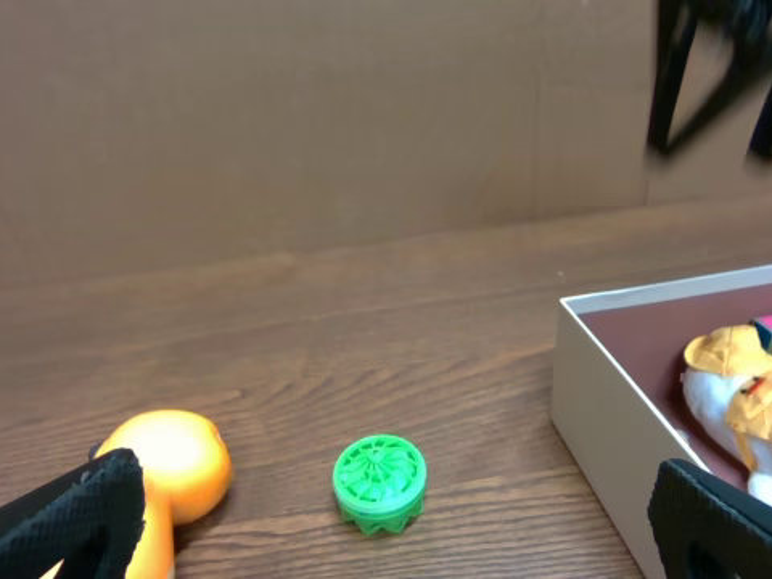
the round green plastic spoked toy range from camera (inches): 11
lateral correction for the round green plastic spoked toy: left
